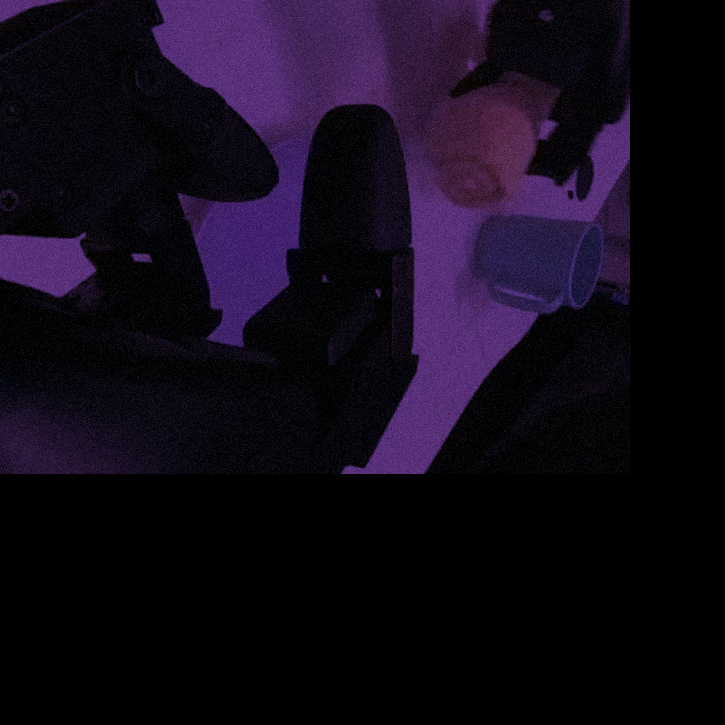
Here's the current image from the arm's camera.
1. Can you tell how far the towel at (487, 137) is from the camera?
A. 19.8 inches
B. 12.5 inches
B
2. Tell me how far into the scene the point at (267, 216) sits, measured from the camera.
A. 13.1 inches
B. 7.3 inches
A
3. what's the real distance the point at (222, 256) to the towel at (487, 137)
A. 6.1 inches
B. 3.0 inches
A
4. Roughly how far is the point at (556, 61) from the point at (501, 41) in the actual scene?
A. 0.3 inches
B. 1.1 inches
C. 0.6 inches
B
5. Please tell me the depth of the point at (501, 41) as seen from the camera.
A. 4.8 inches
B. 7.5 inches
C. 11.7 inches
C
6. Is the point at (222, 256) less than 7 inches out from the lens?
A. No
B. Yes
A
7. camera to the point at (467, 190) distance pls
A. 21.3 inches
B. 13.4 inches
B
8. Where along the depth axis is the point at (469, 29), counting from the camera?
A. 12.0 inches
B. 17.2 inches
B
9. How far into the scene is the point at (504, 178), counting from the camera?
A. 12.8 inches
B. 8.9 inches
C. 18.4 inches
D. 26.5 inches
A
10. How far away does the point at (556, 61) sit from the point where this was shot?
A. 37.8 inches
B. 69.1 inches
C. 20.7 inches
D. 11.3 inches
D
